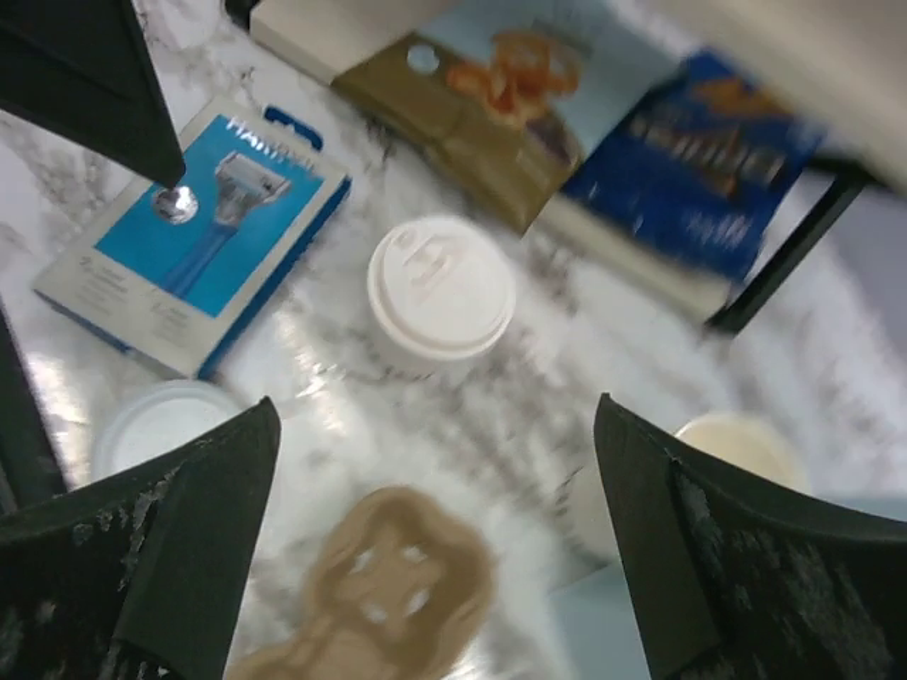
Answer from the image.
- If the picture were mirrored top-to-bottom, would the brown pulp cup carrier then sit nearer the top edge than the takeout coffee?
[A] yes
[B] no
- A
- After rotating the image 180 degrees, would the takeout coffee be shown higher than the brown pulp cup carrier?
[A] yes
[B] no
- B
